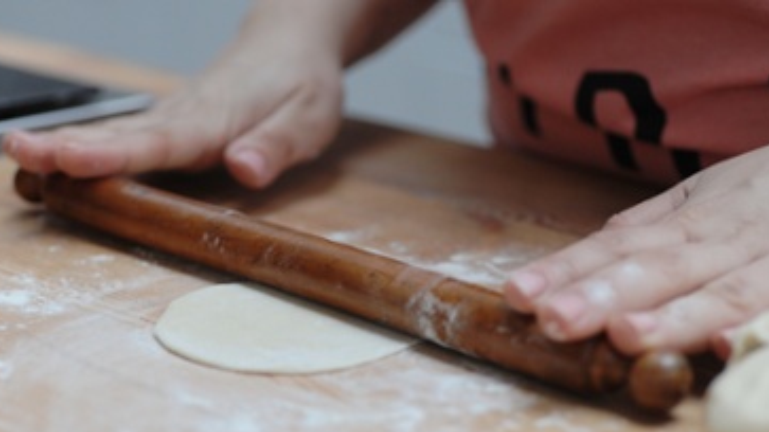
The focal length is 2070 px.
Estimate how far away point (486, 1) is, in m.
1.144
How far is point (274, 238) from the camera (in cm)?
93.8
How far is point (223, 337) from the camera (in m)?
0.887
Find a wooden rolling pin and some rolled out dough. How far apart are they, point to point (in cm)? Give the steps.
Wooden rolling pin: at (359, 286), depth ≈ 89.7 cm
Rolled out dough: at (270, 333), depth ≈ 89.5 cm
Difference in the image plane ≈ 4.4 cm
Depth difference = 89.7 − 89.5 = 0.2 cm
Distance = √(difference in the image plane² + depth difference²) = √(4.4² + 0.2²) = 4.4 cm
